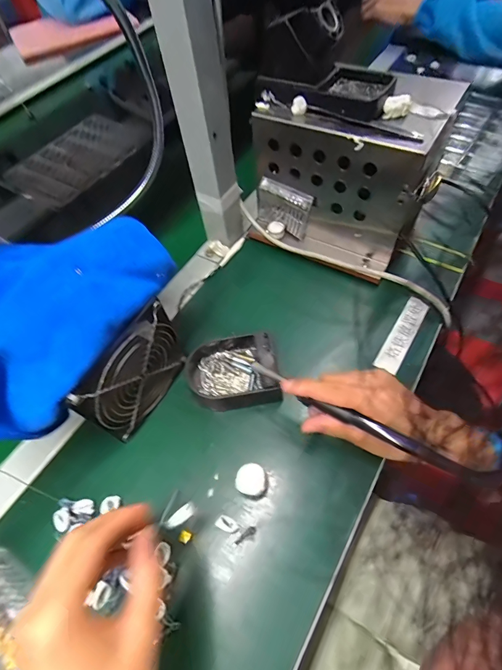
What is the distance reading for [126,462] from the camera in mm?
370

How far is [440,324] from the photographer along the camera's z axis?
42.5 centimetres

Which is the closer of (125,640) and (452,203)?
(125,640)

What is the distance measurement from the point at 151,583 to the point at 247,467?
0.127m

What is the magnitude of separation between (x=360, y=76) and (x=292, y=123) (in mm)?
102

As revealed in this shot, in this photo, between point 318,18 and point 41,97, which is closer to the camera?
point 318,18

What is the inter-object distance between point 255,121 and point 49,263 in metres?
0.288

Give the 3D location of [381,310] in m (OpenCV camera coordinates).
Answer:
(0.174, -0.032, 0.471)

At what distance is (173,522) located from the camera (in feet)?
0.924

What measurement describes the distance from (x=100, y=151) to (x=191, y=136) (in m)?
0.404

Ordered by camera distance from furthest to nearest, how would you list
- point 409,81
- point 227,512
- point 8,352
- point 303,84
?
point 409,81 → point 303,84 → point 227,512 → point 8,352

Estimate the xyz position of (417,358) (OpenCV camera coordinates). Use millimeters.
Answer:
(191, 27, 408)

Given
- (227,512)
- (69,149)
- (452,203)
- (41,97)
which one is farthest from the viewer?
(41,97)

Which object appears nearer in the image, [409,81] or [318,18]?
[318,18]

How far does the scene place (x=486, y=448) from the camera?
279mm

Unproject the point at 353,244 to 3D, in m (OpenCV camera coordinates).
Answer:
(0.140, -0.124, 0.485)

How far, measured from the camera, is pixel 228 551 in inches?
12.53

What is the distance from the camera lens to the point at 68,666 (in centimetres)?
18.2

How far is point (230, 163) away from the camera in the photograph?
0.436 m

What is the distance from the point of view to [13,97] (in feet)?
2.831

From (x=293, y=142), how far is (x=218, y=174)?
0.094 meters

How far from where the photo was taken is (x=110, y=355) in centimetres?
29.7

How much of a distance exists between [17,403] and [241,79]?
1.313 feet
